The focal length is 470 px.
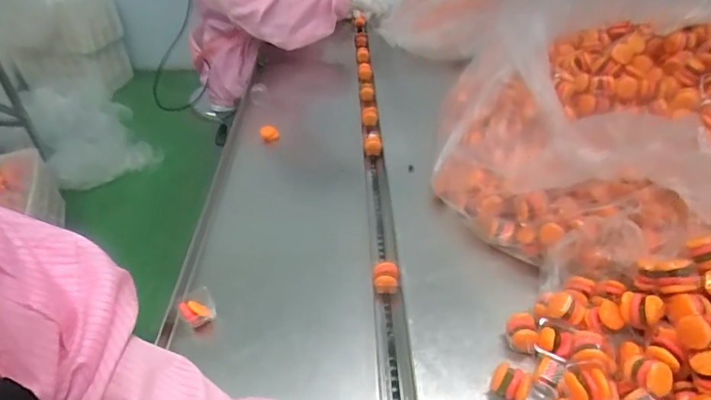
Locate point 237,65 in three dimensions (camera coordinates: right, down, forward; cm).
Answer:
(-29.9, -34.2, 119.0)

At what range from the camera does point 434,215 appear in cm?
69.1

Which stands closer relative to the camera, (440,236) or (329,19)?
(440,236)

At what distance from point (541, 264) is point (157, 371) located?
0.422 m

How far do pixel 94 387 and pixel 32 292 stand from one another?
0.251 ft

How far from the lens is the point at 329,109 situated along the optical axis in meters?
1.196

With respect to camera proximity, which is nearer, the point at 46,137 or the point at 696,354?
the point at 696,354

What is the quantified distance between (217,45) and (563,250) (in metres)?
1.031

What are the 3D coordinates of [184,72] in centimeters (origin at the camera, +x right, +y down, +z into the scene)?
(-86.9, -64.7, 238.5)

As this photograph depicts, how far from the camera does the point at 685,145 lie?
1.311 ft

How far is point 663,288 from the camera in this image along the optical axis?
44.1cm

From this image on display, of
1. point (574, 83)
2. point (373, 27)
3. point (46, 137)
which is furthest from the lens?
point (46, 137)

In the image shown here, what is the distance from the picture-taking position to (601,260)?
501 millimetres

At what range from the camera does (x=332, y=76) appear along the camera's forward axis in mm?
1149

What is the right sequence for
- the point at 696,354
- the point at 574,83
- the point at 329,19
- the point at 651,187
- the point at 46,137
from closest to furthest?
1. the point at 696,354
2. the point at 651,187
3. the point at 574,83
4. the point at 329,19
5. the point at 46,137

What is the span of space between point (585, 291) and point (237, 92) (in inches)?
40.86

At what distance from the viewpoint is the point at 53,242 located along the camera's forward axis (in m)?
0.340

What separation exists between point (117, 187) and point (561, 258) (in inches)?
77.39

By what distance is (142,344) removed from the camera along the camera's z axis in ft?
1.136

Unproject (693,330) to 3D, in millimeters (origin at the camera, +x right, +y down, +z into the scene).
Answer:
(291, 112, 402)

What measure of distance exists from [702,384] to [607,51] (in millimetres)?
456

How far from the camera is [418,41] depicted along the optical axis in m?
0.950

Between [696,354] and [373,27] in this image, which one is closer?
[696,354]
